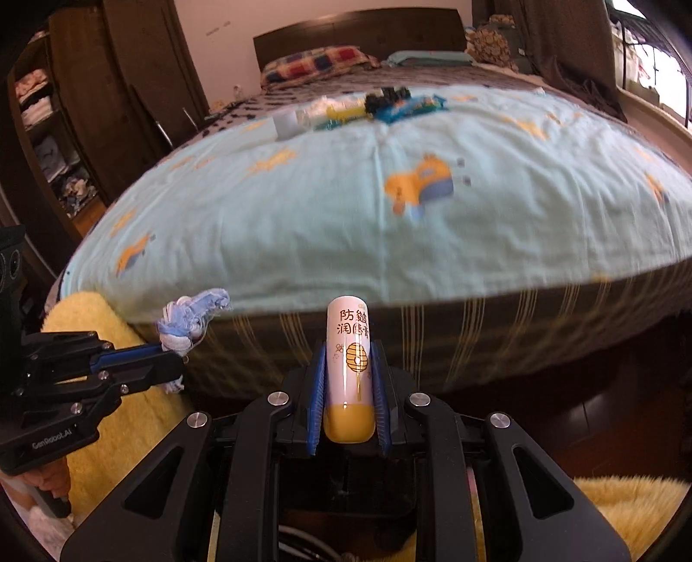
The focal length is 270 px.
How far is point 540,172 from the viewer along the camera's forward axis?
0.14m

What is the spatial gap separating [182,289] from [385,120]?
0.29 meters

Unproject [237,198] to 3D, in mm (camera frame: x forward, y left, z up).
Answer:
(208, 93, 75)

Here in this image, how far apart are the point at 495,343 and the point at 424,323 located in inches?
2.58

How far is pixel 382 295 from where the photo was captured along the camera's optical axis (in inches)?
6.10

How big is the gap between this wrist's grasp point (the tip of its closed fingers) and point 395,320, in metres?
0.05

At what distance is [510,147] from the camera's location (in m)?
0.16

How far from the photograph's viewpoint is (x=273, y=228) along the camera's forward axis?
169 mm

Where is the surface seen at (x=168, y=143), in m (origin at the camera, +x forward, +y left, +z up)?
(1.142, 1.032, 0.830)

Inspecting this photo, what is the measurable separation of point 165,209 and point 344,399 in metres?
0.30

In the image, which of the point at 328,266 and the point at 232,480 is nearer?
the point at 232,480

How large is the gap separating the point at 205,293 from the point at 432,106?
12.80 inches

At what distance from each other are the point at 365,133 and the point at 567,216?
0.21 metres

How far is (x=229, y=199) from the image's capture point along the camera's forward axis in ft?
0.70

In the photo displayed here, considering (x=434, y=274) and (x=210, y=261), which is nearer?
(x=434, y=274)

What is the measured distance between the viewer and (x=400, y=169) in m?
0.17

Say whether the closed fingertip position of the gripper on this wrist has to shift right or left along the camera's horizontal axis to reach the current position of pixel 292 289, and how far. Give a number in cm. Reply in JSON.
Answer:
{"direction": "left", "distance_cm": 3.4}

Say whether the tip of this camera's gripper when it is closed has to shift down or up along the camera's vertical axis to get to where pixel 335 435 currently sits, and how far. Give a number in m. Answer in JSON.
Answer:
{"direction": "down", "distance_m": 0.021}

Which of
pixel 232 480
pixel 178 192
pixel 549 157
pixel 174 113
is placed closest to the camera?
pixel 232 480

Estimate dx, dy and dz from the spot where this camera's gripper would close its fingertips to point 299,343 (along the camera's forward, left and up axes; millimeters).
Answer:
(56, 33, -5)

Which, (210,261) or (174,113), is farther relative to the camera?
(174,113)

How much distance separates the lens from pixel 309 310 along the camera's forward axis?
167mm

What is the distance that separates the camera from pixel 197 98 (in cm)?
144.9

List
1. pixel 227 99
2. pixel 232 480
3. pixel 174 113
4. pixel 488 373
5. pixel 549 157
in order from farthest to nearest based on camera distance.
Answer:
1. pixel 227 99
2. pixel 174 113
3. pixel 488 373
4. pixel 549 157
5. pixel 232 480

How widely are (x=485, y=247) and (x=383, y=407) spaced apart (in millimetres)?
113

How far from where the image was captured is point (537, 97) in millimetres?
390

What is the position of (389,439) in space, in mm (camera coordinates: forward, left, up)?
(66, -13, -44)
